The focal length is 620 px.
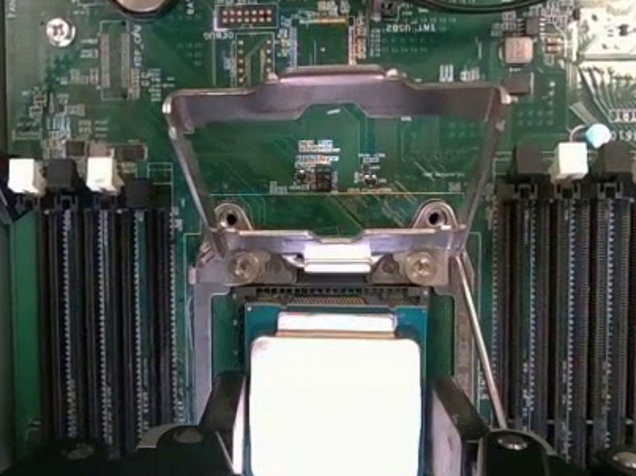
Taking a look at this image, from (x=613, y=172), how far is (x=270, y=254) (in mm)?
86

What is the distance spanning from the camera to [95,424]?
0.565 feet

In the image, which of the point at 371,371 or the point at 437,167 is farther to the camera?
the point at 437,167

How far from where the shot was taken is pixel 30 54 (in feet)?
0.550

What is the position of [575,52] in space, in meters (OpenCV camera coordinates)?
(0.068, -0.049, 0.165)

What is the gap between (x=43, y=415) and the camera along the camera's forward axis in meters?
0.173

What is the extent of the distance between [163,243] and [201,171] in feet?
0.074

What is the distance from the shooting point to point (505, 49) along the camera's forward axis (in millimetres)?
164

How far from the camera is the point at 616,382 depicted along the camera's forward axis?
0.553ft

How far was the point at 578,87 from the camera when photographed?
16.6cm

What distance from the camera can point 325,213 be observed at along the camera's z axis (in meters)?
0.170

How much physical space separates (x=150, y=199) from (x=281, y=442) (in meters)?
0.067

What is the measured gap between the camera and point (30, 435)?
0.175m

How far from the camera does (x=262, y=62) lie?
0.548 ft

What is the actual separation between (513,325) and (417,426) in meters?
0.041

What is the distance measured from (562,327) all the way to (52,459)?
128 mm

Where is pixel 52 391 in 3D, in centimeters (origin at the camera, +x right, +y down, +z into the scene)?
(-7.5, 4.3, 17.3)

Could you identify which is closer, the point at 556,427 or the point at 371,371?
the point at 371,371

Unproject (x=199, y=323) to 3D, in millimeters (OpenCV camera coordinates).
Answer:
(-32, 23, 169)

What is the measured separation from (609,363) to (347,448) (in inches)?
2.93

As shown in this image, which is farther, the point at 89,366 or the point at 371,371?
the point at 89,366
